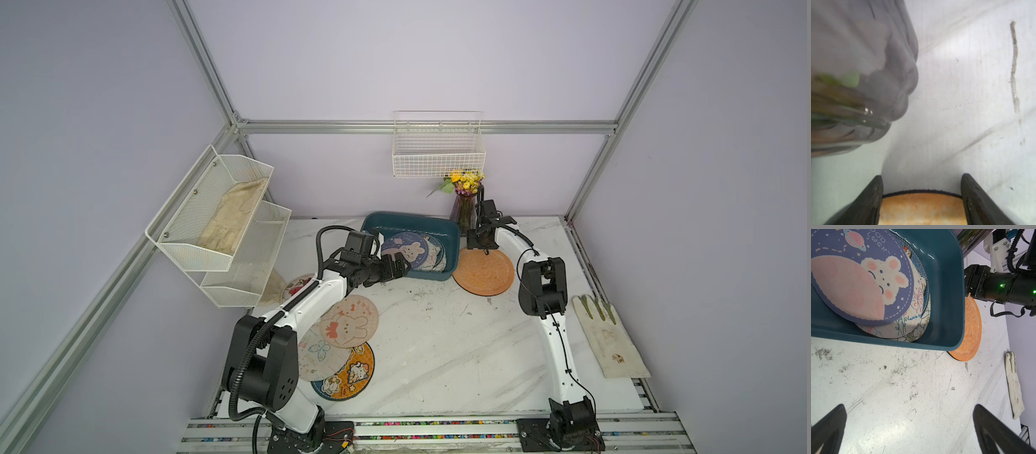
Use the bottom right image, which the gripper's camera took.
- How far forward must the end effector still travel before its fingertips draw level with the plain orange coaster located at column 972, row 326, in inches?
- That'd be 12.5 in.
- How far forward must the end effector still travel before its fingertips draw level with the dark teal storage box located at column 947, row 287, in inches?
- That'd be 10.6 in.
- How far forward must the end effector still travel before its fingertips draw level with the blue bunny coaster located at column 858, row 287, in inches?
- That'd be 5.9 in.
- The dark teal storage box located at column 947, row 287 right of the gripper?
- Yep.
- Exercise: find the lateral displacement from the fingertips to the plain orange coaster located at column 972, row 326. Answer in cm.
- For the plain orange coaster located at column 972, row 326: 19.4 cm right.
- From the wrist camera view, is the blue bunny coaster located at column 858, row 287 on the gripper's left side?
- Yep.
